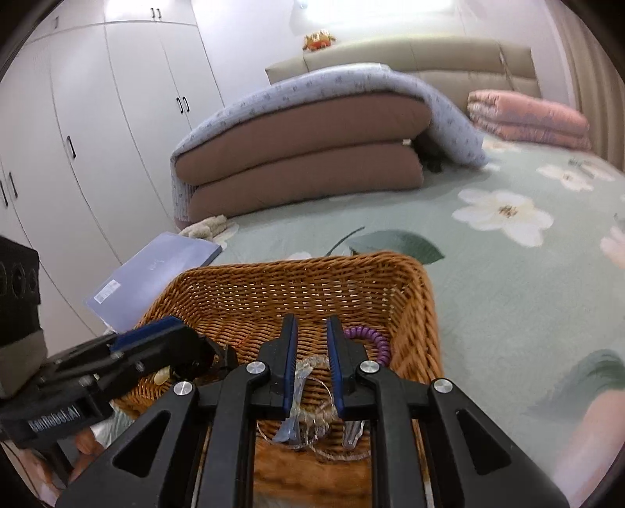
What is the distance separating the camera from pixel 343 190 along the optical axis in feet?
1.567

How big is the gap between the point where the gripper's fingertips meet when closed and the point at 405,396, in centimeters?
7.1

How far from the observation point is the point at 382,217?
0.381 meters

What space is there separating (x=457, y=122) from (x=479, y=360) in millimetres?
464

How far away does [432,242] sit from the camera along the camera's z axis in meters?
0.291

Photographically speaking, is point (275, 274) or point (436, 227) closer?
point (275, 274)

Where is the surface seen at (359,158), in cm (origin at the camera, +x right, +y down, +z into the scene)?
(9.5, -20.2, 44.0)

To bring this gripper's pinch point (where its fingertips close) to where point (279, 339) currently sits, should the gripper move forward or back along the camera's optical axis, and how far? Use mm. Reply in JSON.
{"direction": "back", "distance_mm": 32}

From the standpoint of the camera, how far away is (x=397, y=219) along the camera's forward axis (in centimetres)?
36.0

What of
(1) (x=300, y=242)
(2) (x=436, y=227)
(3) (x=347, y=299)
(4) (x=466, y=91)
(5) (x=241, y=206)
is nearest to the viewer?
(3) (x=347, y=299)

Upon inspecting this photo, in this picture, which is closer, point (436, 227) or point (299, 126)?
point (436, 227)

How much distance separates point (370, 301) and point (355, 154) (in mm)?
343

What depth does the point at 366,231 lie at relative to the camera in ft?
1.178

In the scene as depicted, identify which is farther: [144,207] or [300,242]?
[144,207]

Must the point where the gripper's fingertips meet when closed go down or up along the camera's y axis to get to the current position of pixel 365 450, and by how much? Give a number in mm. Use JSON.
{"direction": "down", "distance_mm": 89}

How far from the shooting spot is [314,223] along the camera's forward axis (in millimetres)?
427

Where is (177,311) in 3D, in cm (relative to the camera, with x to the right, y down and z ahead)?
(-16.2, 6.2, 25.5)

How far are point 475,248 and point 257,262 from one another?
12.55 inches

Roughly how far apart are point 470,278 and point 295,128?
41.2cm

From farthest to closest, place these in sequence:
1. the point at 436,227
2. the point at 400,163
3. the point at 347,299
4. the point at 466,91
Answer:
1. the point at 466,91
2. the point at 400,163
3. the point at 436,227
4. the point at 347,299

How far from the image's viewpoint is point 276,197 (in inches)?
20.27

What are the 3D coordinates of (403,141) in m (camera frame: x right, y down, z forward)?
(0.196, -0.253, 0.438)

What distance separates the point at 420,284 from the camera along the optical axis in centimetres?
15.8

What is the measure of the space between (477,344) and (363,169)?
37.9 cm

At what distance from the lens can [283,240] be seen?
405mm

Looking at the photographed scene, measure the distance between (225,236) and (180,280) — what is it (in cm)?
24.3

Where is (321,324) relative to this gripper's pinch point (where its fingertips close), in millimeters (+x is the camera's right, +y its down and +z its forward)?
(8, 25, 93)
